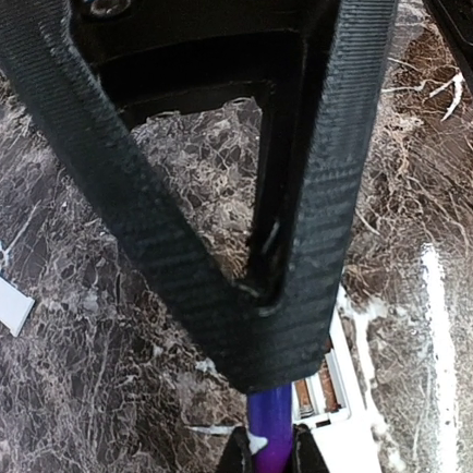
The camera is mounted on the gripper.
Q1. Give the fingertip-relative position of the purple battery at pixel (268, 407), gripper frame. A rough figure will do.
A1. 0 centimeters left, 3 centimeters up and 1 centimeter back, gripper frame.

